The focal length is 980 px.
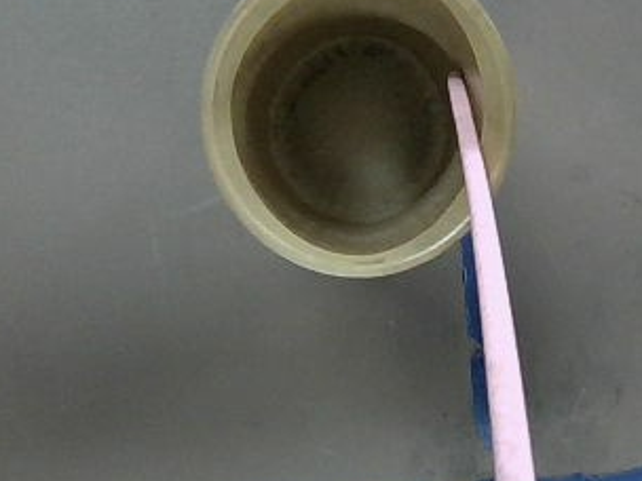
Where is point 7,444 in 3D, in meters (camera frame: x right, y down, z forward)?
(-0.122, 0.080, 0.403)

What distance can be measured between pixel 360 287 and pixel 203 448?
0.090 m

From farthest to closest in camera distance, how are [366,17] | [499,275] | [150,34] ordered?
1. [150,34]
2. [366,17]
3. [499,275]

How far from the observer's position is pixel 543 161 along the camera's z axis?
0.375m

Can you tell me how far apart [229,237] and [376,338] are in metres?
0.070

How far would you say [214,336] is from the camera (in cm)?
39.2

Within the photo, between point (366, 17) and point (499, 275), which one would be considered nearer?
point (499, 275)

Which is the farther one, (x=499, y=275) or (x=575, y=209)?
(x=575, y=209)

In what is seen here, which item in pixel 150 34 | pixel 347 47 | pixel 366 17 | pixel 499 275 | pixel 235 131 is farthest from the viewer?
pixel 150 34

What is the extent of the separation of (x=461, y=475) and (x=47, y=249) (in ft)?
0.606

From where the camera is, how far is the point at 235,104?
276 mm

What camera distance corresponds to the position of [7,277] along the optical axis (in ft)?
1.301

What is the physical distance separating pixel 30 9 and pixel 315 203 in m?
0.128

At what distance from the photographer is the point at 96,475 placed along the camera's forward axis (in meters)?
0.402

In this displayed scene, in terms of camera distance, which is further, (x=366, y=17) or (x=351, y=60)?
(x=351, y=60)

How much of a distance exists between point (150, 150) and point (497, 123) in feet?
0.534

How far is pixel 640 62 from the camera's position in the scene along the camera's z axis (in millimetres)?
368

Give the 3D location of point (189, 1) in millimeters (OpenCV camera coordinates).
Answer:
(-49, -90, 380)

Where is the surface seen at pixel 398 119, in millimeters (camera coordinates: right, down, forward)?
(29, -46, 369)

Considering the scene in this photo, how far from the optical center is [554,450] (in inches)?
15.21

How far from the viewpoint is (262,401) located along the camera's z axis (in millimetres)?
394

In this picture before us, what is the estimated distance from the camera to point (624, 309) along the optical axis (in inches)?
14.89

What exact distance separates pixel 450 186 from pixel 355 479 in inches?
6.05
